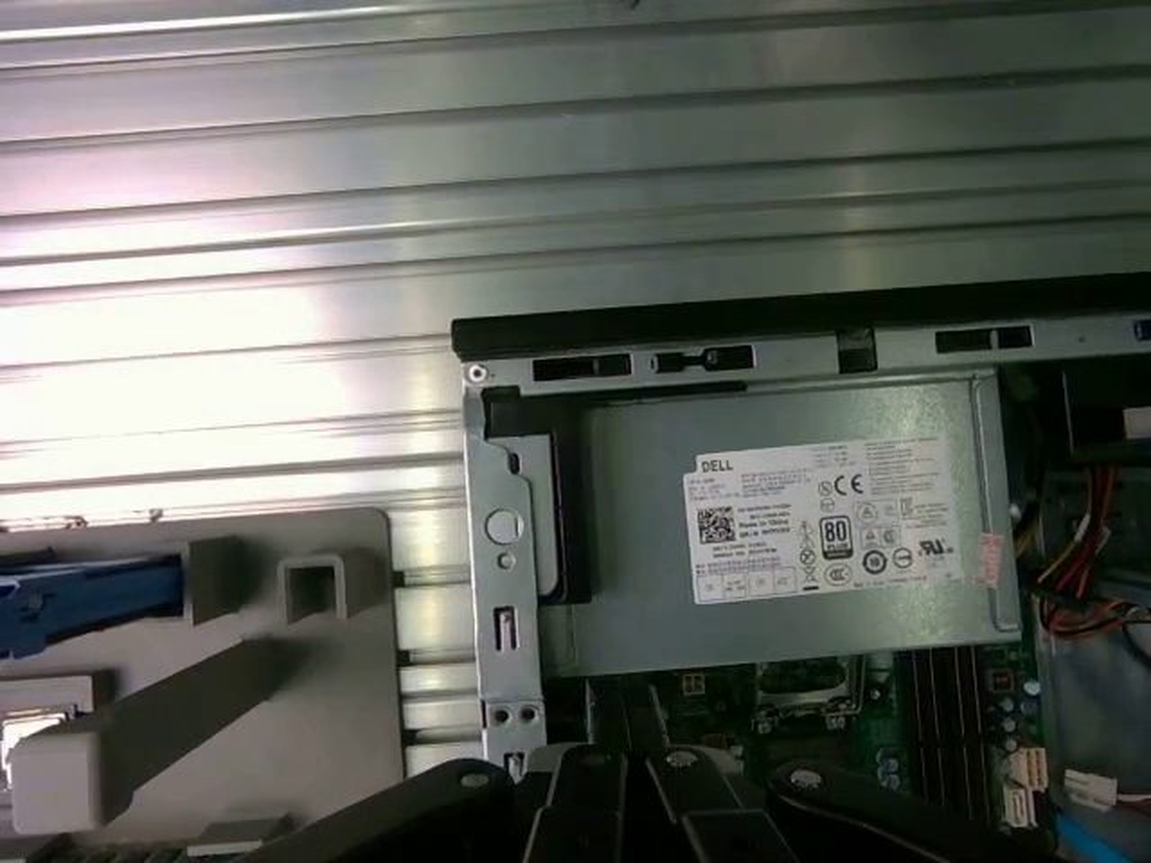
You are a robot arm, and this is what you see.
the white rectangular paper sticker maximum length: 3.1 inches
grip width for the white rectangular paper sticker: 1.7 inches
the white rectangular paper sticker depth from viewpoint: 8.0 inches
